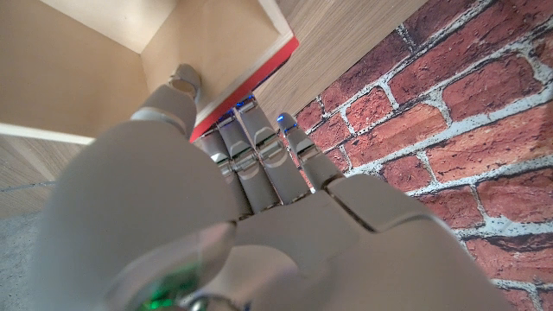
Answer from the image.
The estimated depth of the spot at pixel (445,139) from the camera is 0.31 m.
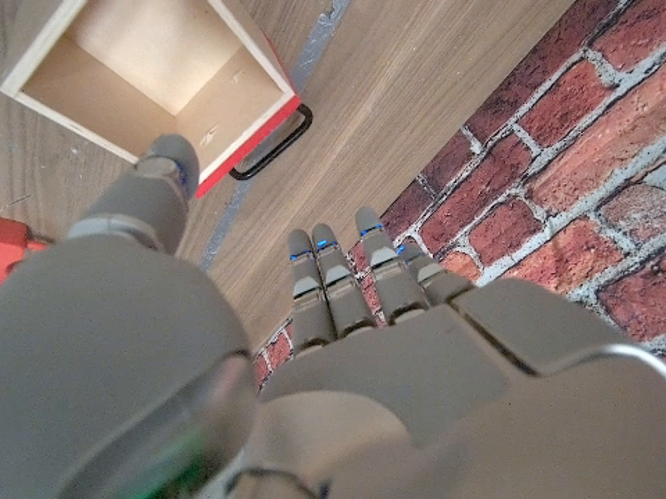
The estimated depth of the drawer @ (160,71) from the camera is 0.25 m.
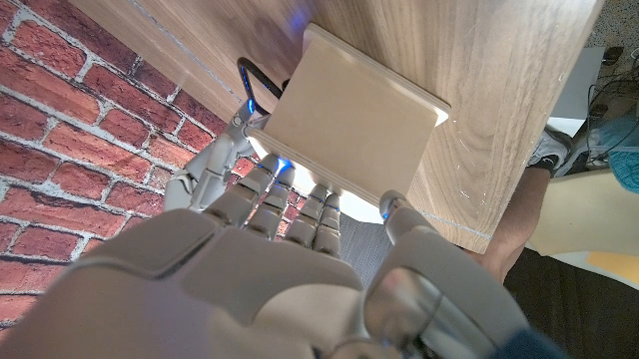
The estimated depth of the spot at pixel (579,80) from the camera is 0.90 m.
